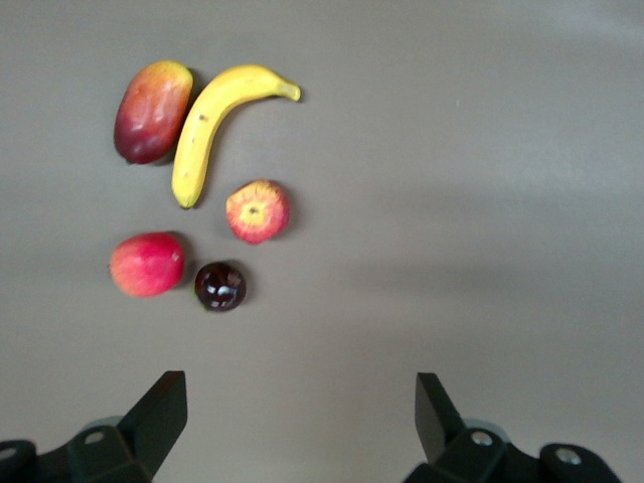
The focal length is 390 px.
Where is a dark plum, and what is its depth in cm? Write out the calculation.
Position in the image: (219, 286)
Edge pixels: (194, 286), (246, 286)
Size in pixels = 246 - 194 = 52 px
Physical size ≈ 5.8 cm
Depth = focal length * physical size / size in pixels = 390 * 5.8 / 52 = 43.5 cm
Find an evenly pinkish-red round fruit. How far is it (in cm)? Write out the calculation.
Position in the image: (147, 263)
Edge pixels: (147, 233), (147, 297)
Size in pixels = 297 - 233 = 64 px
Physical size ≈ 7.2 cm
Depth = focal length * physical size / size in pixels = 390 * 7.2 / 64 = 43.9 cm
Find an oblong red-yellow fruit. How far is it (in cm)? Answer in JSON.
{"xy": [153, 111], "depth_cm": 41.2}
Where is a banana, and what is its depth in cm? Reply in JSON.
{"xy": [217, 122], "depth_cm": 43.4}
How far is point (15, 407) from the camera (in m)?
0.53
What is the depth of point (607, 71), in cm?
44.1
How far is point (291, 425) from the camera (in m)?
0.53
